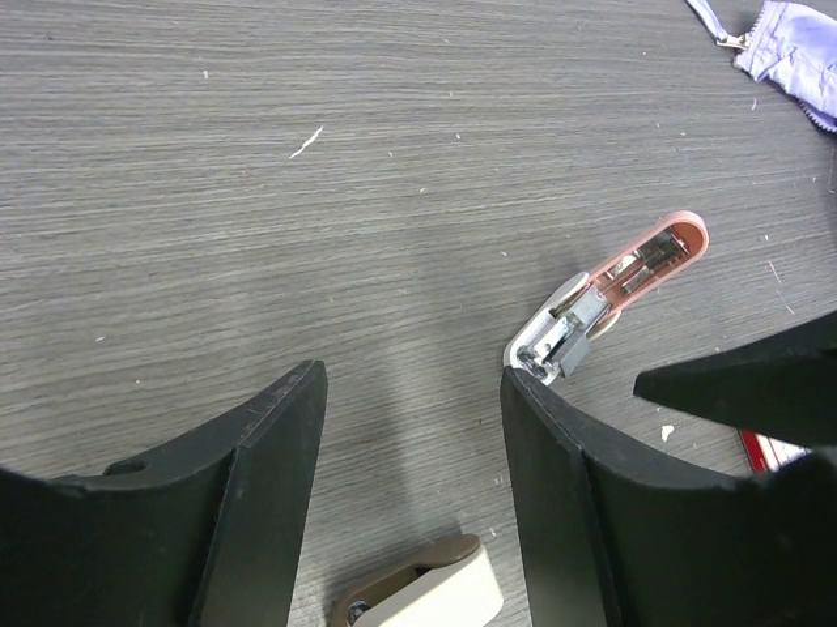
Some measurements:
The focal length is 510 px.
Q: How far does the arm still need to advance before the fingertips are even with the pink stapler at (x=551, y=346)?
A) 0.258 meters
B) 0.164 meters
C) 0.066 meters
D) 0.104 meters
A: C)
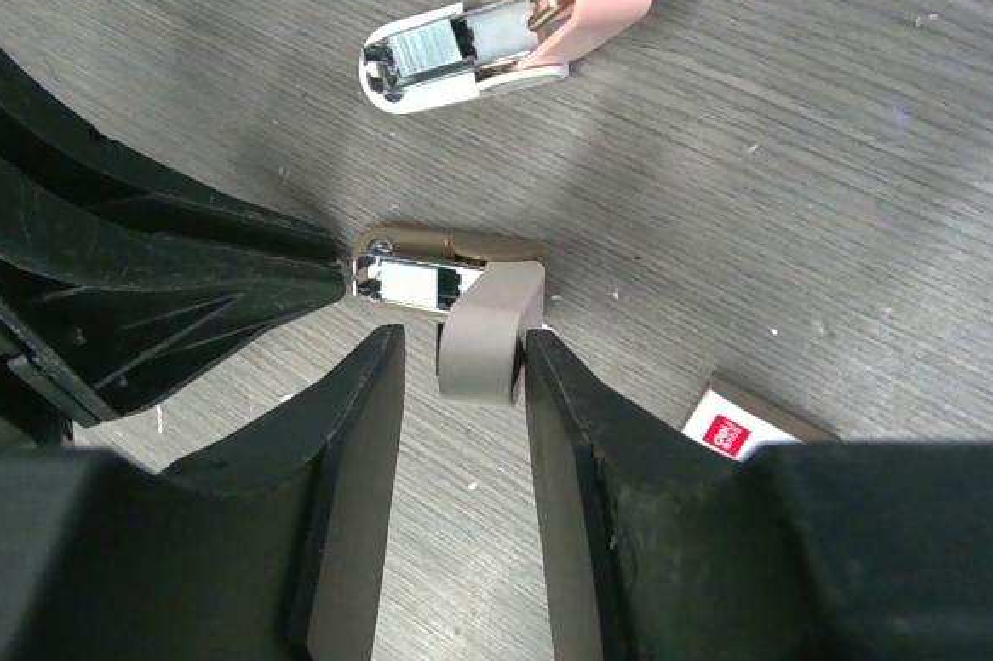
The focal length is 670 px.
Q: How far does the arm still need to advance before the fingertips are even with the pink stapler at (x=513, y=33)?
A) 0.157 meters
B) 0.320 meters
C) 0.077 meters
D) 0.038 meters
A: C)
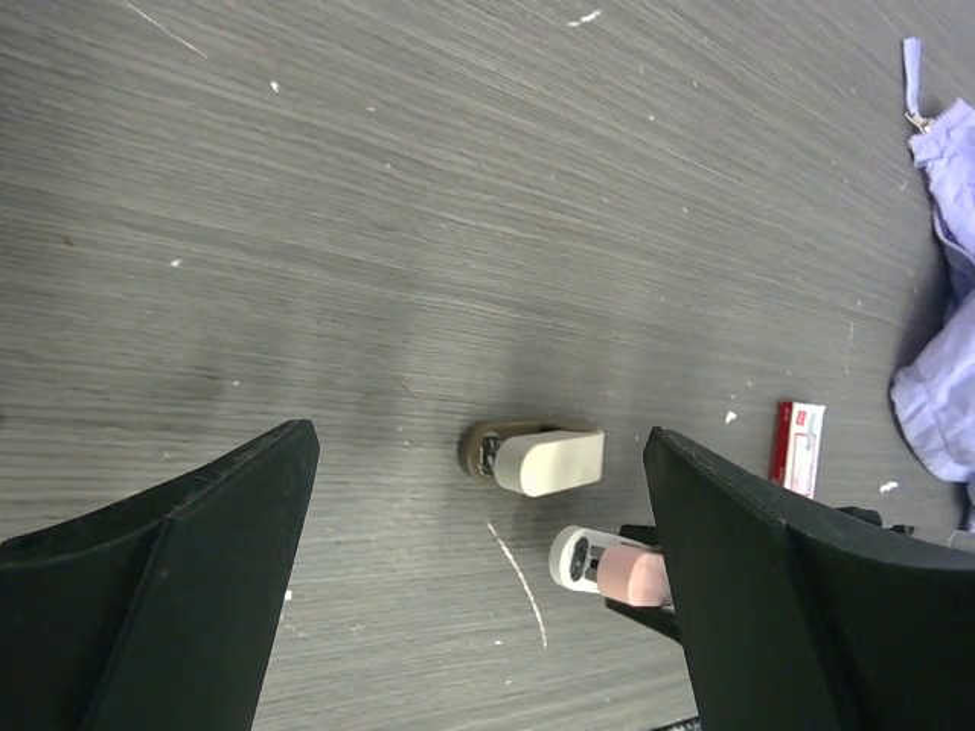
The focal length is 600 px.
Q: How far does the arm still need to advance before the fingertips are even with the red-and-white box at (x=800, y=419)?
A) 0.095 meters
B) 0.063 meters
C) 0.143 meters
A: C)
